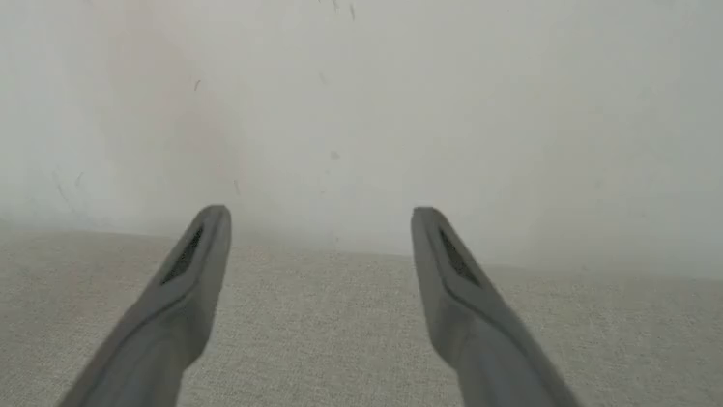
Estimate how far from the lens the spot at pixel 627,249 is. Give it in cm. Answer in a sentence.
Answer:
From where the picture was taken, the spot at pixel 627,249 is about 50.5 cm away.
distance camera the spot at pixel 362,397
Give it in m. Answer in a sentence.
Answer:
The distance from the camera to the spot at pixel 362,397 is 0.262 m.
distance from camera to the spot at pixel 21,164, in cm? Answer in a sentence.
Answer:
In this image, the depth of the spot at pixel 21,164 is roughly 61.6 cm.
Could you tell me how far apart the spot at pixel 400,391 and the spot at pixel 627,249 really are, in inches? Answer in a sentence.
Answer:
The segment joining the spot at pixel 400,391 and the spot at pixel 627,249 has a length of 13.7 in.
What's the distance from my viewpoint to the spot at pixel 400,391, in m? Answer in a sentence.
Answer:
The z-distance from the camera to the spot at pixel 400,391 is 0.268 m.
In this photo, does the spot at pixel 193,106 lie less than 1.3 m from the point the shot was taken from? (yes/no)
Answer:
yes
